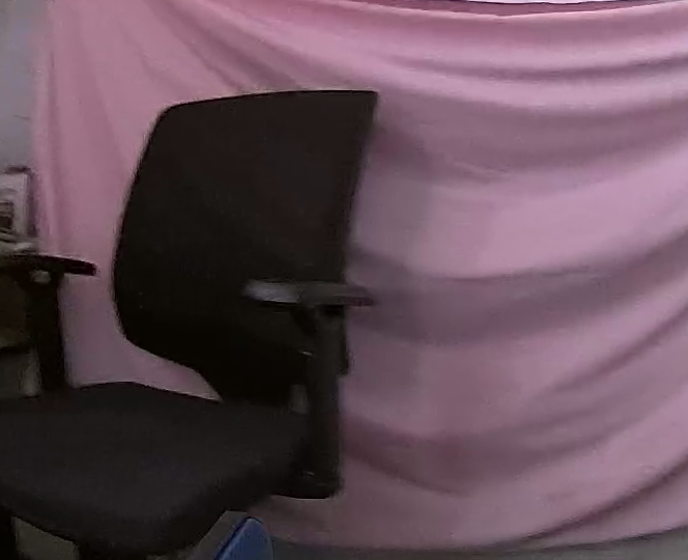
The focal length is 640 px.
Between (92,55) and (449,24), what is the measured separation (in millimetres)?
647

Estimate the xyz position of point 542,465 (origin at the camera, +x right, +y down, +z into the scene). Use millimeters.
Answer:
(325, 311, 998)

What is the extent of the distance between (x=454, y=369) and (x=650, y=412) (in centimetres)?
34.0

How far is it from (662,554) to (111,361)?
3.518 feet

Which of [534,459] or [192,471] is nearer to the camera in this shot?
[192,471]

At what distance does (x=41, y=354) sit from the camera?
0.947 meters

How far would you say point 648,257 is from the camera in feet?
3.103

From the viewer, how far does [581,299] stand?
38.41 inches

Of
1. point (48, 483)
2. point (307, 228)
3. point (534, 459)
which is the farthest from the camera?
point (534, 459)

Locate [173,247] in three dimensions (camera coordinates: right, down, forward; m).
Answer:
(-0.274, -0.054, 0.990)

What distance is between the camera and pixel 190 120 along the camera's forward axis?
1.048 meters

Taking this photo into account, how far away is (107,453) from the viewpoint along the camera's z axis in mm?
685

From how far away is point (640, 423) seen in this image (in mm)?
958

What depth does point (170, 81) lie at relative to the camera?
1.088 metres

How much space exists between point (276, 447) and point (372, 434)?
33.4 centimetres

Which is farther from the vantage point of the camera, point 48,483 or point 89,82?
point 89,82

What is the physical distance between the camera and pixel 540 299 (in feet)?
3.236

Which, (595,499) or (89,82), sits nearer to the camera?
(595,499)

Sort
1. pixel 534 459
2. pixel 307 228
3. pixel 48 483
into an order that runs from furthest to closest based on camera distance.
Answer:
1. pixel 534 459
2. pixel 307 228
3. pixel 48 483

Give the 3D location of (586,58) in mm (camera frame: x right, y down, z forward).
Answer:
(377, -372, 948)

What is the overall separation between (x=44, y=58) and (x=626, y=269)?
3.670 feet

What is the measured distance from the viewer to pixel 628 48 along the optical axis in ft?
3.074

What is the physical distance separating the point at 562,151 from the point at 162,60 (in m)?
0.727
